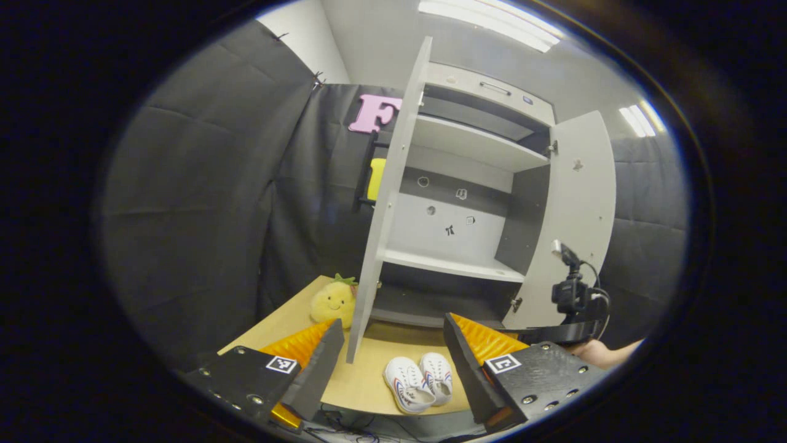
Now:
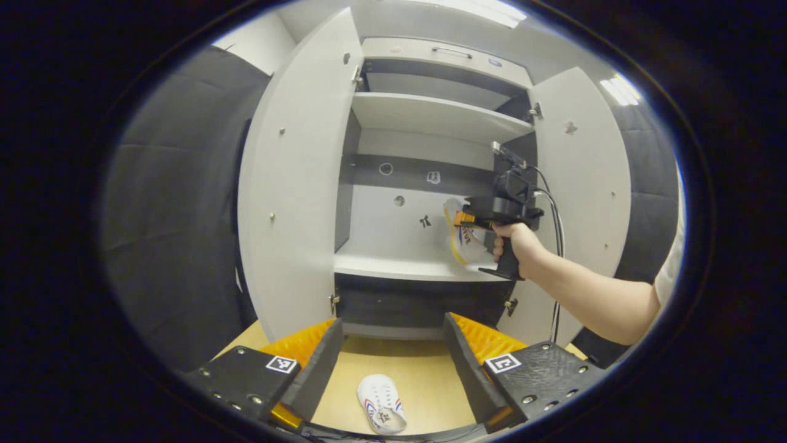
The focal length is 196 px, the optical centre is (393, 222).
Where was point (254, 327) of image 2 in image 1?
[276, 313]
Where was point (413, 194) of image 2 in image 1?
[443, 205]
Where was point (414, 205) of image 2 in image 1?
[442, 215]
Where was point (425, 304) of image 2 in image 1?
[443, 300]
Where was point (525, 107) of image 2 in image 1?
[545, 143]
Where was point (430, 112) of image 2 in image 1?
[470, 140]
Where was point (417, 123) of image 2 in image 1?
[456, 147]
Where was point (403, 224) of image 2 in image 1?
[431, 230]
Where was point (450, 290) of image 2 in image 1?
[462, 291]
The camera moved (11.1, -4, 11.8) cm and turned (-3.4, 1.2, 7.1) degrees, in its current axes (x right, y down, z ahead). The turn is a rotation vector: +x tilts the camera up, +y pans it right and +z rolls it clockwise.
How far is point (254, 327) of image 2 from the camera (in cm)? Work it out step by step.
Same point in image 1: (276, 313)
Lens distortion: too large to triangulate
Estimated depth ≈ 46.4 cm
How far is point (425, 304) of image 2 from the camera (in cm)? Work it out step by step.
Same point in image 1: (443, 300)
Lens distortion: too large to triangulate
Estimated depth ≈ 61.2 cm
